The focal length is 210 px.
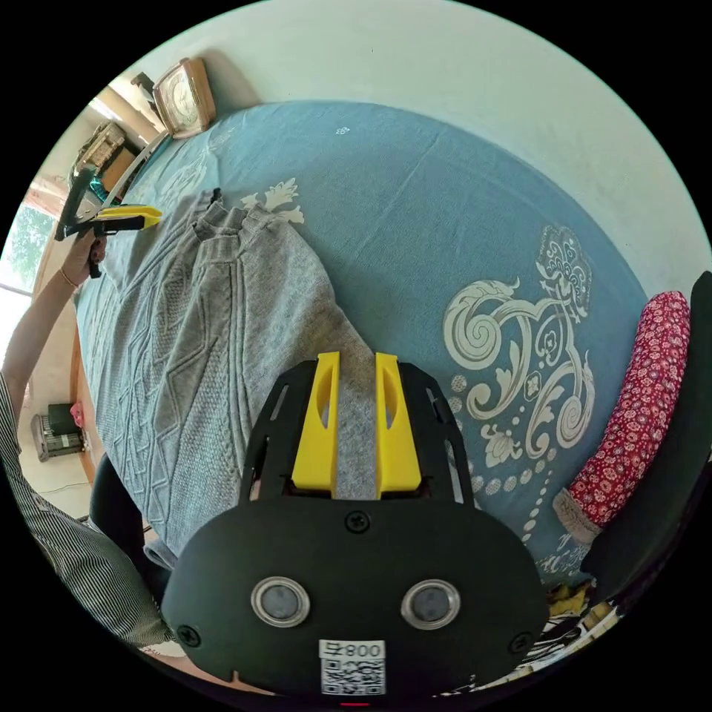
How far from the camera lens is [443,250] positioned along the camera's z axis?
176 millimetres

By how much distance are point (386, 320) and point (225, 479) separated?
0.774ft

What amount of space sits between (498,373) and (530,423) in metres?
0.066

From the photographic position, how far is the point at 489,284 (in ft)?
0.559

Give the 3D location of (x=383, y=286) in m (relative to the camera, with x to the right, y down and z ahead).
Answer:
(0.023, -0.068, 0.183)

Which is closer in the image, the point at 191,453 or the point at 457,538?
the point at 457,538

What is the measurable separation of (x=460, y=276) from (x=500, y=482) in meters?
0.209

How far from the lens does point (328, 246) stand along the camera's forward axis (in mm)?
190

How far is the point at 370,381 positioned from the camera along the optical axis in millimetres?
173

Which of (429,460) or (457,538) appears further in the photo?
(429,460)

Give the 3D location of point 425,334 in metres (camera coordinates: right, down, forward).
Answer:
(0.059, -0.023, 0.177)

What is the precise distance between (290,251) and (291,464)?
0.625 feet

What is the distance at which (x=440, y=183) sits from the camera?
177 mm

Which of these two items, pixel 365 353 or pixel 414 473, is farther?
pixel 365 353

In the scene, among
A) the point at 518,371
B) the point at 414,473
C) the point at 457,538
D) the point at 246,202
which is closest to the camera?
the point at 457,538

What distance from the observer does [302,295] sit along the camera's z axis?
17.0cm

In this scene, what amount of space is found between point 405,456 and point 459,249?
7.80 inches

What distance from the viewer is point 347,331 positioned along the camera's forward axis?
17.4 cm

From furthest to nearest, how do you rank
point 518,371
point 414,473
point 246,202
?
1. point 246,202
2. point 518,371
3. point 414,473

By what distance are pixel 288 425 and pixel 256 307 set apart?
15.1 centimetres

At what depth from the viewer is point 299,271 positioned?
0.177 meters

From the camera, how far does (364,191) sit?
18.7cm

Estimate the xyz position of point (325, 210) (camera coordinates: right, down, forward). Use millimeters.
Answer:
(-37, -166, 192)
